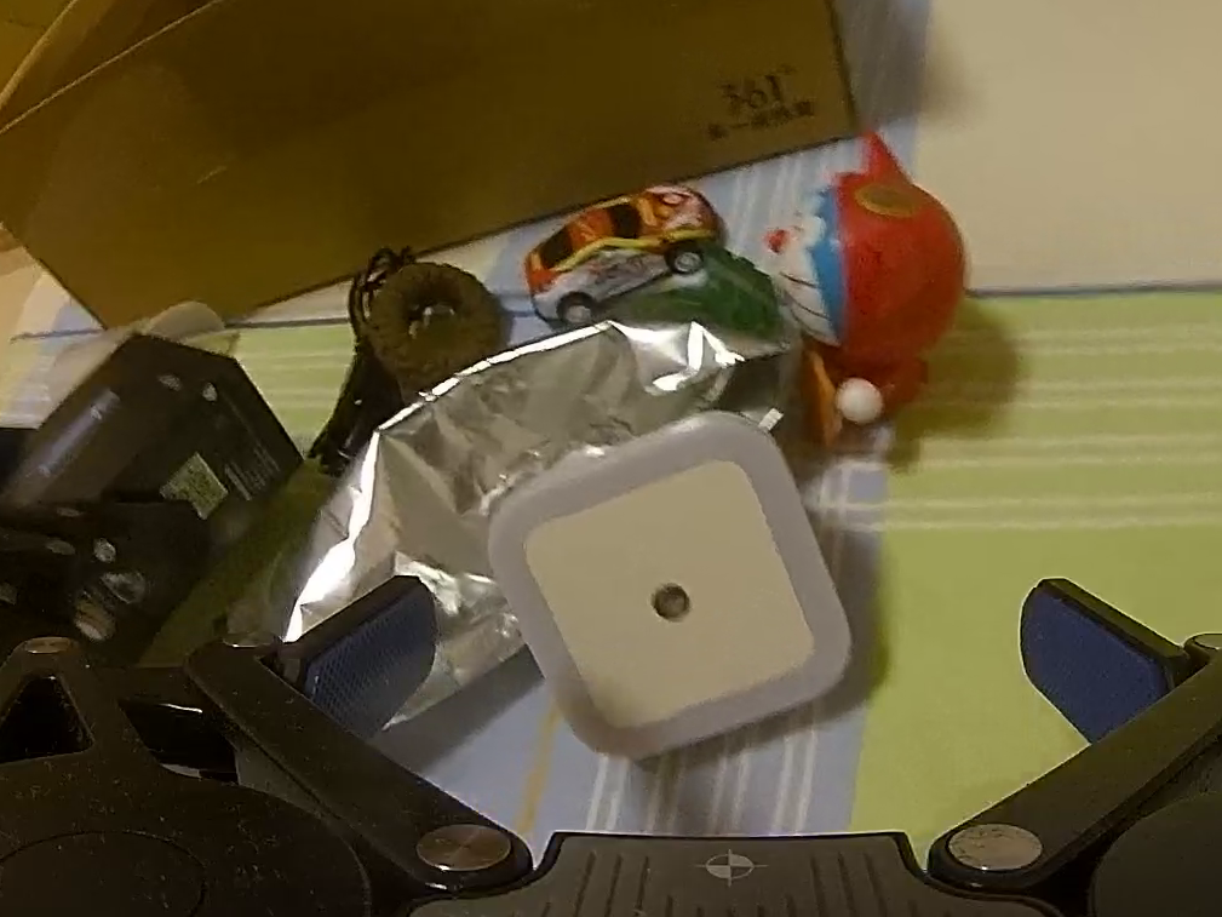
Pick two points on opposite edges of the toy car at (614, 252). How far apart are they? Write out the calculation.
True span ~ 6.4 cm
Edges: (529, 291), (712, 208)
Span in the image = sqrt((712 - 529)**2 + (291 - 208)**2) = 201 px
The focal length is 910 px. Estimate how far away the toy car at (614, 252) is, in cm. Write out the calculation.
Distance = focal length * true span / span in the image = 910 * 6.4 / 201 = 29.0 cm
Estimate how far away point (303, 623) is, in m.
0.194
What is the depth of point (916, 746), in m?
0.184
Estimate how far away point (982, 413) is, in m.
0.232
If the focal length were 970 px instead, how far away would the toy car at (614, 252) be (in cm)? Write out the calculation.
Distance = focal length * true span / span in the image = 970 * 6.4 / 201 = 30.9 cm
